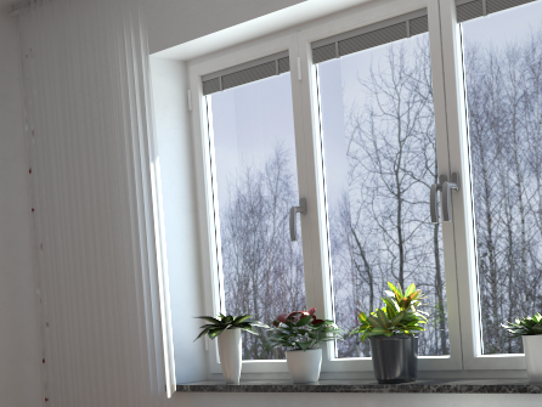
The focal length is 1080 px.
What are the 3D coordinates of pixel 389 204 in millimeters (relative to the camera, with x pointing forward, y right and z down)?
(4337, 477, 5)

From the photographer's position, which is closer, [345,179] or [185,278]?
[345,179]

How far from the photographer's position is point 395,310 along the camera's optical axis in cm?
403

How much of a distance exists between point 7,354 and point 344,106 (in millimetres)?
2312

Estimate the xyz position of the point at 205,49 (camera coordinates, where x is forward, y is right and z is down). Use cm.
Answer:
(503, -29, -69)

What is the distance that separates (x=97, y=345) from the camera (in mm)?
5225

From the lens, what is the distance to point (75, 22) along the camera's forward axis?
17.7 feet

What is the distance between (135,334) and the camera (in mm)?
4991

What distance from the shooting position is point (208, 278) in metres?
5.08

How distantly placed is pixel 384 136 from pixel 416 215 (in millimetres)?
359

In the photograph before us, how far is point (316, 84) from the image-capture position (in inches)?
183

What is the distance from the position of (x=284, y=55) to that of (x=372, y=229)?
898mm

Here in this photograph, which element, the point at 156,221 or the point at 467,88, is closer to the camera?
the point at 467,88

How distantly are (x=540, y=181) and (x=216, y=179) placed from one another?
69.6 inches

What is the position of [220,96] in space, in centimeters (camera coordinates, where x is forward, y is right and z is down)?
(510, -23, -49)

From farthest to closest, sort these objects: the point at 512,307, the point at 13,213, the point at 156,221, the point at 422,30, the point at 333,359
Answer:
the point at 13,213, the point at 156,221, the point at 333,359, the point at 422,30, the point at 512,307

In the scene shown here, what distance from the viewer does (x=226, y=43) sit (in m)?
4.93

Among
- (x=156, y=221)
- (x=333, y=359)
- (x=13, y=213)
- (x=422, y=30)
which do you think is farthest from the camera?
(x=13, y=213)

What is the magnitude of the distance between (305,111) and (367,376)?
1155mm

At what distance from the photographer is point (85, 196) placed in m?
5.30

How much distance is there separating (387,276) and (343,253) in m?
0.26

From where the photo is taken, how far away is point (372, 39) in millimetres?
4410

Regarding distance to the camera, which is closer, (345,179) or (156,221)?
(345,179)
